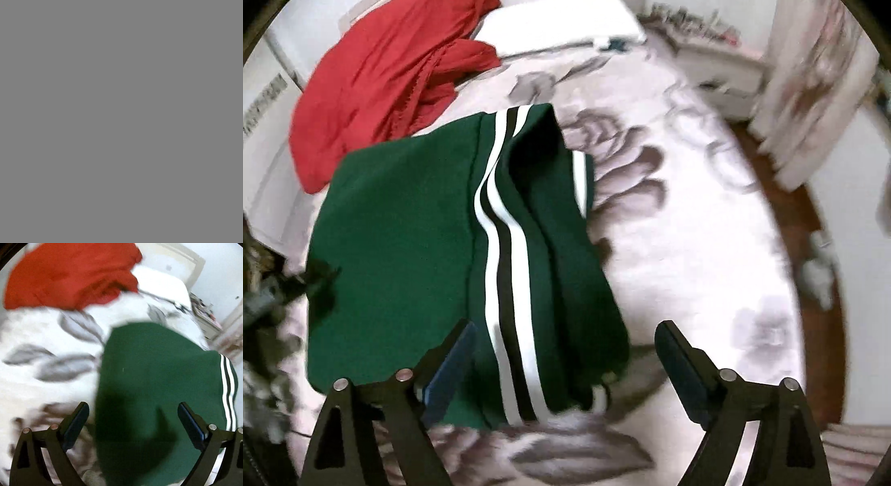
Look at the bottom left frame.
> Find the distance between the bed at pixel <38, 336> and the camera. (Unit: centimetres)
32.9 centimetres
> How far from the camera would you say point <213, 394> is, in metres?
0.146 metres
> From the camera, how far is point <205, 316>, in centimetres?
82.7 centimetres
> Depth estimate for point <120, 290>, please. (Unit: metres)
0.529 metres
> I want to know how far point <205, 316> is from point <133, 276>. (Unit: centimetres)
81.6 centimetres
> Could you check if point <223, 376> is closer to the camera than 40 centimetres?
yes
